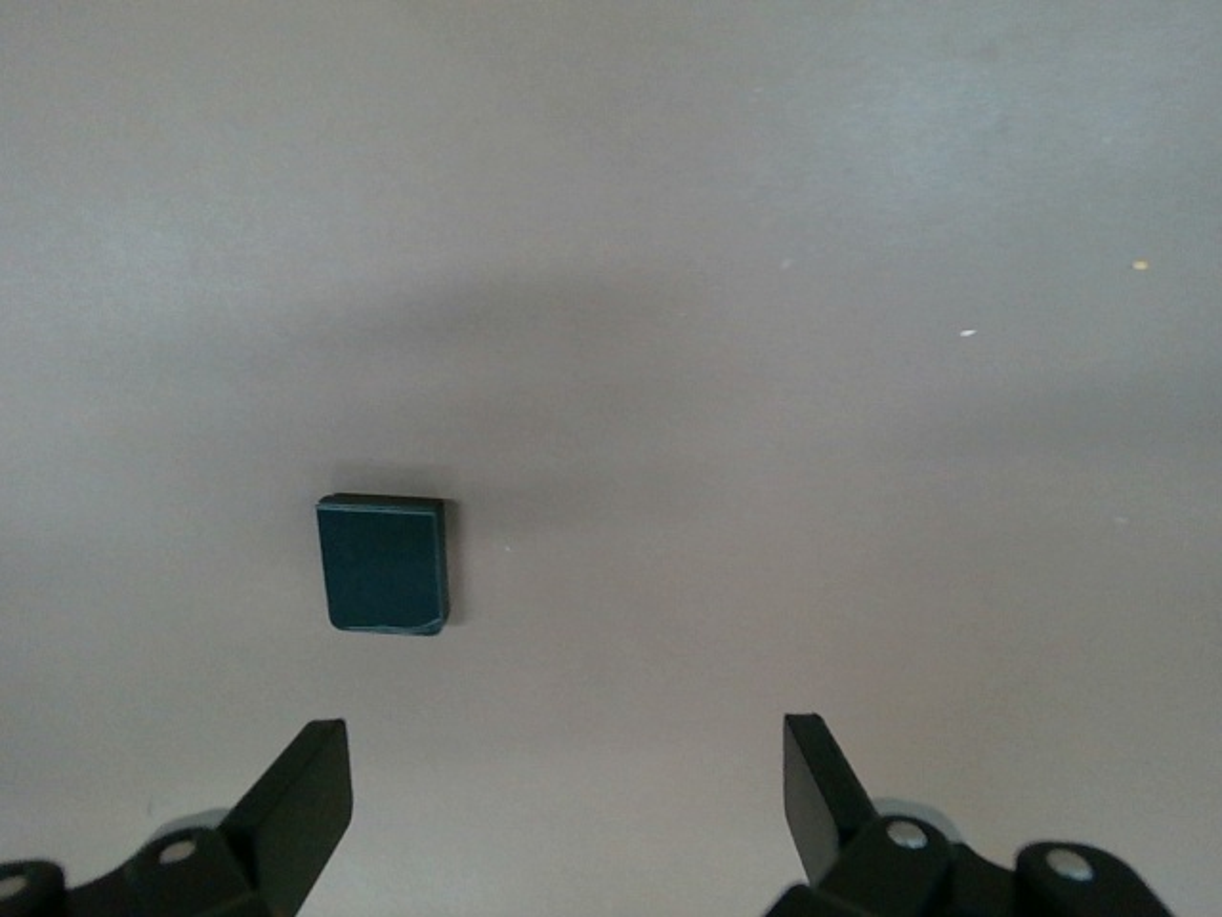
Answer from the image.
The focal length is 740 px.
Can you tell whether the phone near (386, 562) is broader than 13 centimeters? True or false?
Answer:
False
